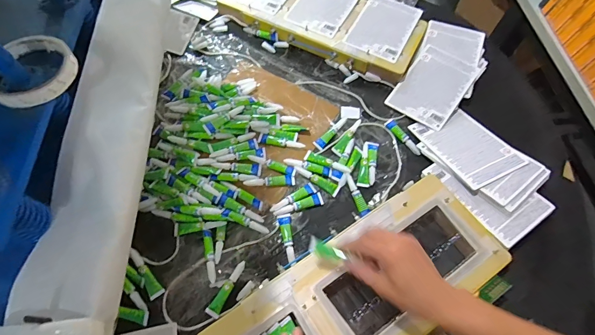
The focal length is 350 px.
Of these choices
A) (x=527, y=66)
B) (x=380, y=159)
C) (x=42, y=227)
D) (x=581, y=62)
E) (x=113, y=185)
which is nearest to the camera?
(x=42, y=227)

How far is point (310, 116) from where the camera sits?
0.645m

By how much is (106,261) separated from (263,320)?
8.08 inches

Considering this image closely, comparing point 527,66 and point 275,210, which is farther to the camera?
point 527,66

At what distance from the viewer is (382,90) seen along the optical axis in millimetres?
689

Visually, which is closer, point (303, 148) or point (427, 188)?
point (427, 188)

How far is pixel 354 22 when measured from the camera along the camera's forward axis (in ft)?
2.360

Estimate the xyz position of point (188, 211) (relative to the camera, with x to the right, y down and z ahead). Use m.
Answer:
(-0.169, 0.068, 0.533)

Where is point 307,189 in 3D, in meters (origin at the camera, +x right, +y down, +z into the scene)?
(0.017, 0.037, 0.576)

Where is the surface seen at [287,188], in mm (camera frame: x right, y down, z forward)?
(-17, 35, 575)

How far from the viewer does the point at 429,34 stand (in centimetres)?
72.3

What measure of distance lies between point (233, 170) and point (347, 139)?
0.205 meters

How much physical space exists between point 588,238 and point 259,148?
59.2 cm

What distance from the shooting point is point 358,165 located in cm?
60.0

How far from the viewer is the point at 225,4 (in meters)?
0.744

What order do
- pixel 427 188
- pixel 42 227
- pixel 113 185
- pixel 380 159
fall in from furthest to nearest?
pixel 380 159
pixel 427 188
pixel 113 185
pixel 42 227

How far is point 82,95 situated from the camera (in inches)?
16.46

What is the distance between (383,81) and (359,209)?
27.7 cm

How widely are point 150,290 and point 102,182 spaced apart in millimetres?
185

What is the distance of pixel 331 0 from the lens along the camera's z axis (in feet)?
2.432

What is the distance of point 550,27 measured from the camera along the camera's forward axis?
30.71 inches

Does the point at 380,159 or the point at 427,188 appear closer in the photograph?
the point at 427,188

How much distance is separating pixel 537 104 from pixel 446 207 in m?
0.322
